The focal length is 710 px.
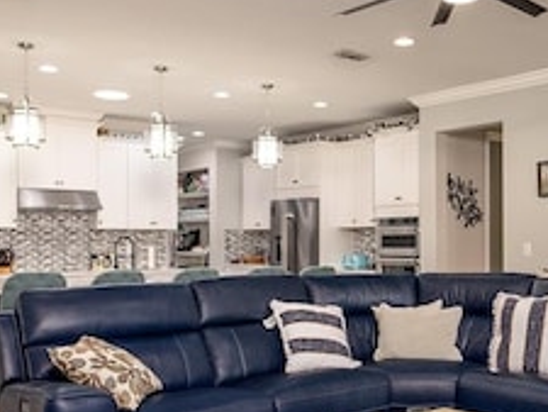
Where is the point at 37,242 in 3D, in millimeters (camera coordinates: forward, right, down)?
(8162, -2533, 407)

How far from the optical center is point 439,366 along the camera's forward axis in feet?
13.3

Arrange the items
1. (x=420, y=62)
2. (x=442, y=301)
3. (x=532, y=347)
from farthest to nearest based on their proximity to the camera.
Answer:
(x=420, y=62) → (x=442, y=301) → (x=532, y=347)

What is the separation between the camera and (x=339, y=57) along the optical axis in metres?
5.43

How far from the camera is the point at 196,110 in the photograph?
309 inches

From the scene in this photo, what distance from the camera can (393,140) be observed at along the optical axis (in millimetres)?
7522

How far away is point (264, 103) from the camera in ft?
24.0

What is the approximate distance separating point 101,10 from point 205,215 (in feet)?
18.5

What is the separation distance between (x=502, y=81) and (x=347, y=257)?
10.2ft

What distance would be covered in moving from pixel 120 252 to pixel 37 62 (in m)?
3.19

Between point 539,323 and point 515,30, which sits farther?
point 515,30

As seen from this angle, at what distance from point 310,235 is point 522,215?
3.12 m

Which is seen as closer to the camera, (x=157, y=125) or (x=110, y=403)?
(x=110, y=403)

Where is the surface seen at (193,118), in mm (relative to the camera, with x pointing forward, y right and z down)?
(8302, -868, -997)

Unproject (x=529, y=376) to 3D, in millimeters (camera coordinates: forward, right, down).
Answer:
(3734, 1414, 937)

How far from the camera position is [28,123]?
17.9 feet

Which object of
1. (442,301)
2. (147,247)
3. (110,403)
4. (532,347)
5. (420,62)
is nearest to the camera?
(110,403)

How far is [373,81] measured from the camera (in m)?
6.28

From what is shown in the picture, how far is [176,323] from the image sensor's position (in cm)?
393

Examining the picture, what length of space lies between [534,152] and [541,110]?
0.36m

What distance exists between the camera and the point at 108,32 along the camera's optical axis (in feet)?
16.3

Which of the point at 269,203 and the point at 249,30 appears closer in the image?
the point at 249,30

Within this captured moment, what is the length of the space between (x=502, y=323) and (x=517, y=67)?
2.50 metres
